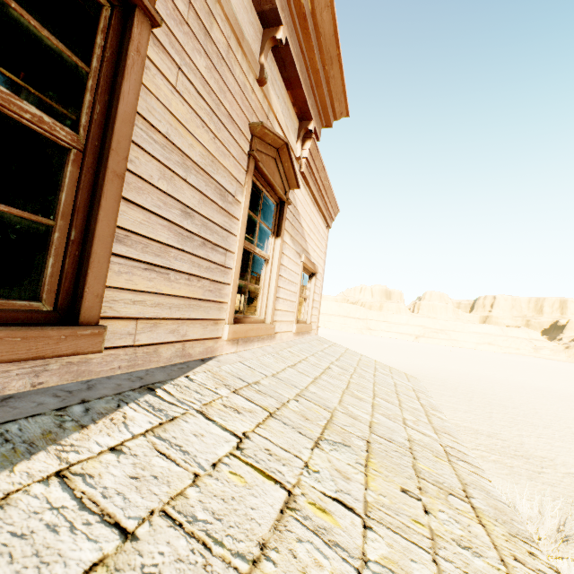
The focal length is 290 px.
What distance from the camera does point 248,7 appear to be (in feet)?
8.57

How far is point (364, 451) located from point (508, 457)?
13.1 m

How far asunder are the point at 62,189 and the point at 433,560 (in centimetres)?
227

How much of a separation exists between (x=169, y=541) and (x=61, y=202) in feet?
4.75

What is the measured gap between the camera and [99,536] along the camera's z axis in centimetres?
75

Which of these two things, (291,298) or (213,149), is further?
(291,298)

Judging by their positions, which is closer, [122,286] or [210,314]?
[122,286]

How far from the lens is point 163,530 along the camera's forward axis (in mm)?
836

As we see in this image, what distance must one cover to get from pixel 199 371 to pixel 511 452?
14.6 meters

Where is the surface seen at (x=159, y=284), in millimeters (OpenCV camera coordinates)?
(-827, -15, 1857)

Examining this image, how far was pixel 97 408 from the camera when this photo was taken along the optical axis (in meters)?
1.26

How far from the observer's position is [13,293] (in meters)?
1.37

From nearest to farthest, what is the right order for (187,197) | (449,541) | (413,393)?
1. (449,541)
2. (187,197)
3. (413,393)

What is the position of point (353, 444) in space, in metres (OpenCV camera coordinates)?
(0.44, 1.04, 1.89)

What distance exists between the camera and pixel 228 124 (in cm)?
246

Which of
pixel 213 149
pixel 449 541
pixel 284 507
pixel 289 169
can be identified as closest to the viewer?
pixel 284 507

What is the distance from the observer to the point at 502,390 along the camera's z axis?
24.7 meters

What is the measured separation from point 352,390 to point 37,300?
287 cm

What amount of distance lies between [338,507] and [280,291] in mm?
3024

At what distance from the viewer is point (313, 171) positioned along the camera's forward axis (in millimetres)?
4797

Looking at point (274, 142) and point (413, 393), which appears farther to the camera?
point (413, 393)

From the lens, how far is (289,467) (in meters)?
1.37

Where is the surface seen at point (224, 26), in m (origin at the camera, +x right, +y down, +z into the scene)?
(-0.50, -2.07, 2.29)
